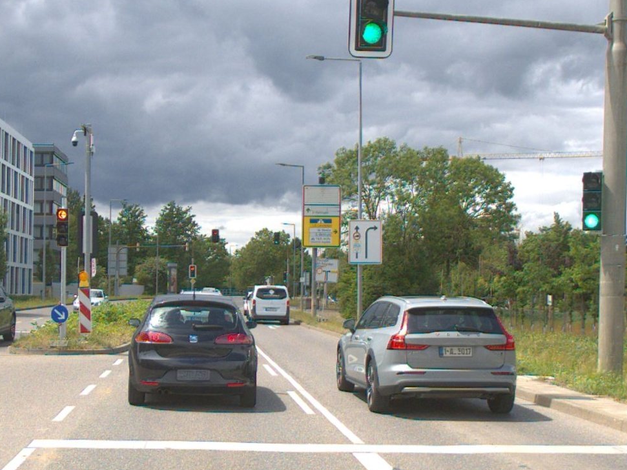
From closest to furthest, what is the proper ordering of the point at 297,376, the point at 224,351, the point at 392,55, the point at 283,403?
the point at 224,351
the point at 283,403
the point at 392,55
the point at 297,376

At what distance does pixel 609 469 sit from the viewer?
30.8ft

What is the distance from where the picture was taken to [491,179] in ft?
255

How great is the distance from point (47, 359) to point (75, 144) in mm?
11896

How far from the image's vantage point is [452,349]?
12.9 metres

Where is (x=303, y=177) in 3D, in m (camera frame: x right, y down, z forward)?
(-0.72, -3.80, 73.07)

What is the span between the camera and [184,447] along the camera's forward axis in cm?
1005

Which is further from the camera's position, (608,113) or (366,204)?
(366,204)

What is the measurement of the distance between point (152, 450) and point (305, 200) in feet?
170

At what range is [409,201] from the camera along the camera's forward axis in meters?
74.1

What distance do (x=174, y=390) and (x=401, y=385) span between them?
2827mm

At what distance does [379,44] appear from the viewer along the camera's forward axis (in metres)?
15.3

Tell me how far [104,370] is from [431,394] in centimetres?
820

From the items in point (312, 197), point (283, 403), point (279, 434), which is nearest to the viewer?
point (279, 434)

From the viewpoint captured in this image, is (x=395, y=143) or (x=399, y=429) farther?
(x=395, y=143)

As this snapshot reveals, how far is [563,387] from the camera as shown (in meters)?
16.1

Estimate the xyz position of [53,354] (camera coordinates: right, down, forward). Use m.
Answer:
(-5.85, 2.55, 23.02)

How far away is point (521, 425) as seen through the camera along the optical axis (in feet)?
41.1

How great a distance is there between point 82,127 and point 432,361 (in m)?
21.4

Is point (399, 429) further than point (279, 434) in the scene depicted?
Yes

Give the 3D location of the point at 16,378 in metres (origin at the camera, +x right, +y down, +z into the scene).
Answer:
(-5.07, 2.33, 17.38)

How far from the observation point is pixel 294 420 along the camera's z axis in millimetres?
12683

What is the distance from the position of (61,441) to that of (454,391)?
4.96 meters
